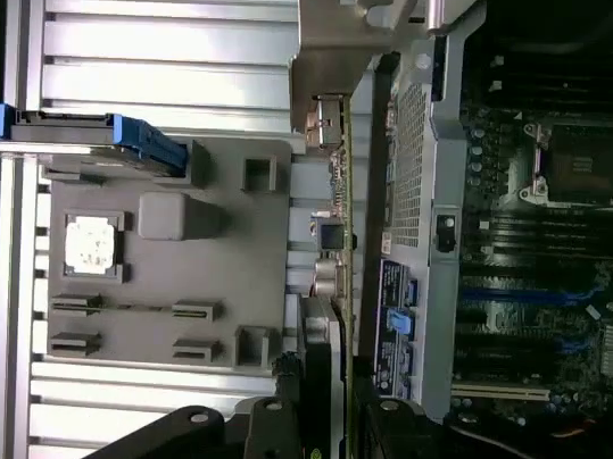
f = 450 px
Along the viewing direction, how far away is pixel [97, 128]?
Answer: approx. 10.1 inches
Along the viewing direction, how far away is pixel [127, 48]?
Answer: approx. 16.2 inches
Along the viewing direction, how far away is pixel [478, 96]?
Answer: approx. 15.2 inches
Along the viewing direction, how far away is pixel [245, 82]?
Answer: approx. 16.2 inches
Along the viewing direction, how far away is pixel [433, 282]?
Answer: approx. 9.4 inches
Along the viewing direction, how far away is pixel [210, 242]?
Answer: approx. 16.0 inches
